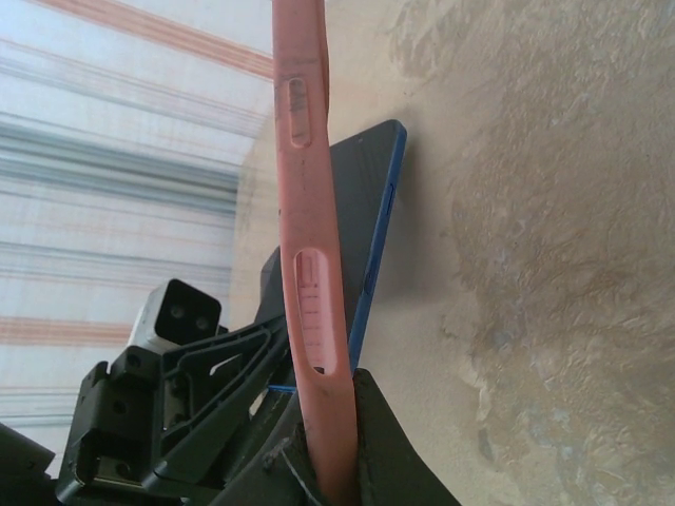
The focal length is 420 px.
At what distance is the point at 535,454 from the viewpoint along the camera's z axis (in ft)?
0.442

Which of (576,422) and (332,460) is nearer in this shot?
(332,460)

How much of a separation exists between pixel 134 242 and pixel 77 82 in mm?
241

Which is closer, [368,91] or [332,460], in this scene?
[332,460]

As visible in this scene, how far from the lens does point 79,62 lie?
46.9cm

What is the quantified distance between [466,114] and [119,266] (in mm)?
591

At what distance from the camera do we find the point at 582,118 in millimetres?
135

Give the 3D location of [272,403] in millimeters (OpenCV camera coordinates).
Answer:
(-28, 69, 186)

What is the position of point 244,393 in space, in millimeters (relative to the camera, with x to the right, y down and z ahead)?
(-40, 62, 180)

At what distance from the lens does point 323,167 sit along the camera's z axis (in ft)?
0.251

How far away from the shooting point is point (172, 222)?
67.8 centimetres

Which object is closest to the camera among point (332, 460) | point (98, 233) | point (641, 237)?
point (332, 460)

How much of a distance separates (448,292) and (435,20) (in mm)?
147

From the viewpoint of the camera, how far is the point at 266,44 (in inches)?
17.43

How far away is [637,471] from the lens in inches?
4.25

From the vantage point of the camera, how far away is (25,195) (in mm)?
598

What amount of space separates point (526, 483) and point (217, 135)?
22.58 inches

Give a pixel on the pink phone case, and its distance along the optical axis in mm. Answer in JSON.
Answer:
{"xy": [309, 253], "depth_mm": 73}
